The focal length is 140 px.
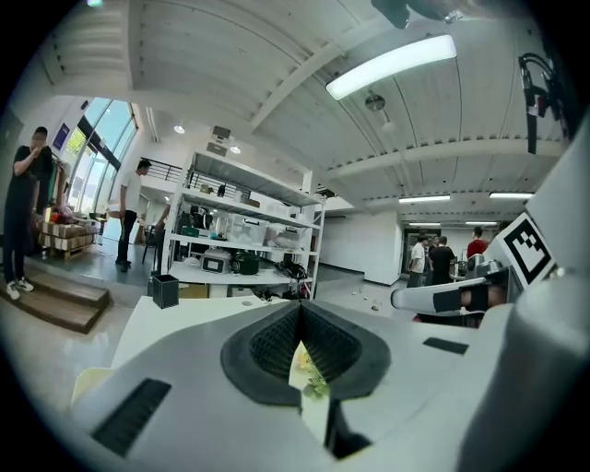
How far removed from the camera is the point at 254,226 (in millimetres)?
1430

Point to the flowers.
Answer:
[311,373]

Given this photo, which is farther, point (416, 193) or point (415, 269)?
point (416, 193)

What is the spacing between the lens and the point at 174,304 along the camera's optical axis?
0.437 metres

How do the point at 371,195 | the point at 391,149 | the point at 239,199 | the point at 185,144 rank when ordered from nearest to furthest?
1. the point at 239,199
2. the point at 391,149
3. the point at 371,195
4. the point at 185,144

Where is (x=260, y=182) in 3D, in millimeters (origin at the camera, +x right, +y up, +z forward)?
(-476, 666, 1714)

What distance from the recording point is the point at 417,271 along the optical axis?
2475mm

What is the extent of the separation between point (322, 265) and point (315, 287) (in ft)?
9.262

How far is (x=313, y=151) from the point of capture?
94.07 inches

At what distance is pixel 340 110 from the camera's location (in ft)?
4.555

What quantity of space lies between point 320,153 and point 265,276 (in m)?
2.359

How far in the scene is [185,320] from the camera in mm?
384

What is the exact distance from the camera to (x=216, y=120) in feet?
4.803

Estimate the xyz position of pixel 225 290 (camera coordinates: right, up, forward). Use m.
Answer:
(-0.776, -0.615, 1.348)

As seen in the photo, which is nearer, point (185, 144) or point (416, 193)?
point (416, 193)

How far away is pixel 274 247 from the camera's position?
1.626 metres

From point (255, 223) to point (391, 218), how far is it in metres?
4.996

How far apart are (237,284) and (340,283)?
2850mm
